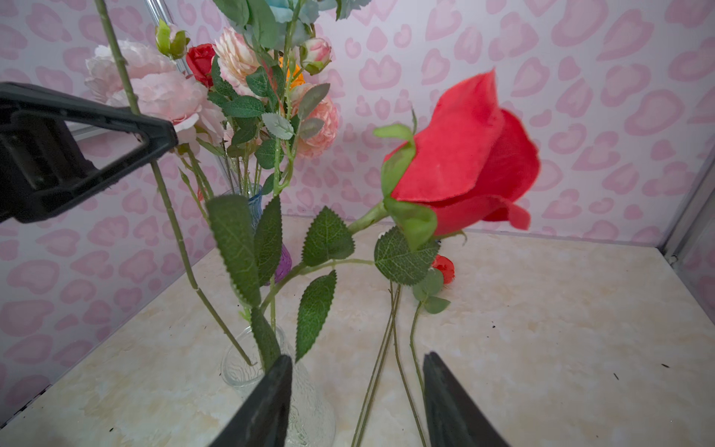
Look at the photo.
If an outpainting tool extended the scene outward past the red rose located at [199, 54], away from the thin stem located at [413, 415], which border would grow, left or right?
left
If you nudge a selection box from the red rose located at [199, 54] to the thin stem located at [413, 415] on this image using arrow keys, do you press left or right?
right
